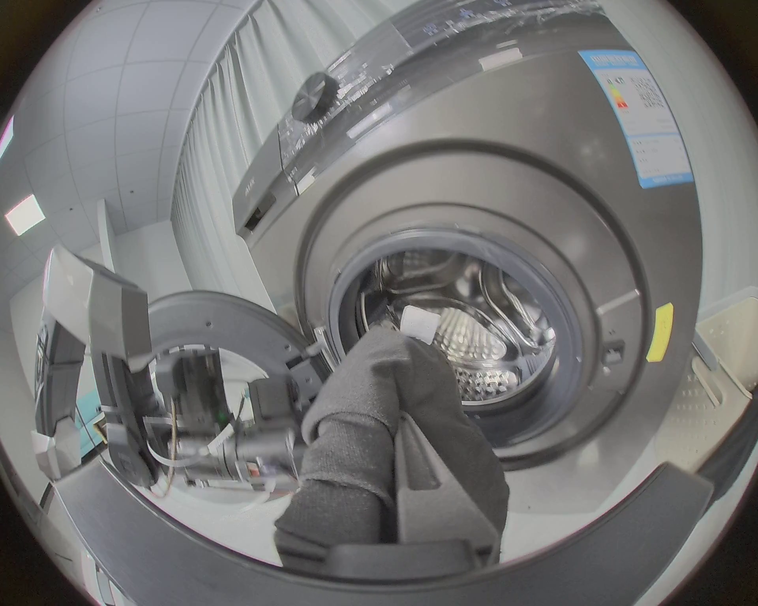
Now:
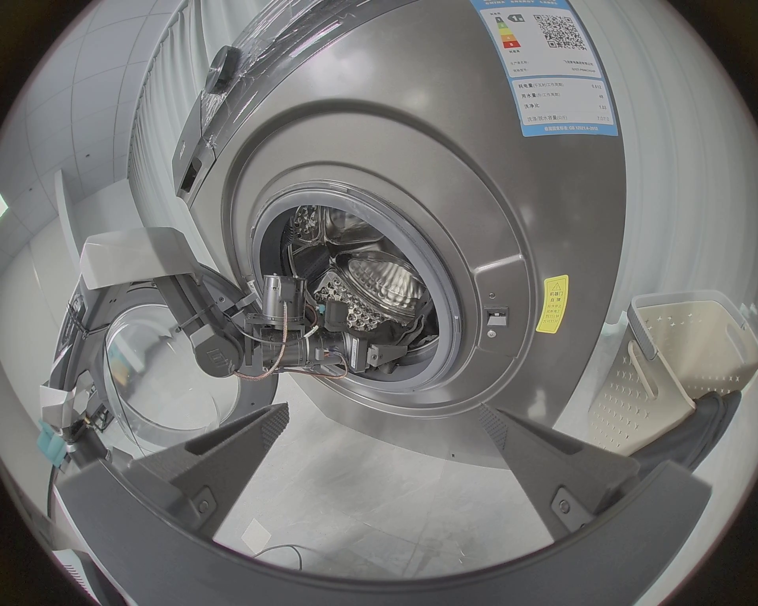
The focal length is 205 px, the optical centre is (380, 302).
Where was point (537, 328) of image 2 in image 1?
[647, 358]
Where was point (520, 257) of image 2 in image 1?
[637, 292]
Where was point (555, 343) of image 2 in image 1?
[658, 368]
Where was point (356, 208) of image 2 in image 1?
[487, 250]
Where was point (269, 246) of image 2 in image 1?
[349, 291]
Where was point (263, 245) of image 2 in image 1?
[348, 289]
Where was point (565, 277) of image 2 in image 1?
[670, 305]
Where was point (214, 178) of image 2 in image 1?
[294, 214]
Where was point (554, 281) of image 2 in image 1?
[662, 310]
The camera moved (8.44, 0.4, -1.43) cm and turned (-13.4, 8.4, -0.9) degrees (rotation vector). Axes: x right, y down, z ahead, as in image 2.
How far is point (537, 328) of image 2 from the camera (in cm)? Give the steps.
In image 1: (647, 358)
Lens distortion: too large to triangulate
Depth ≈ 15.0 cm
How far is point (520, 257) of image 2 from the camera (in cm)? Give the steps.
In image 1: (637, 292)
Lens distortion: too large to triangulate
Depth ≈ 12.9 cm
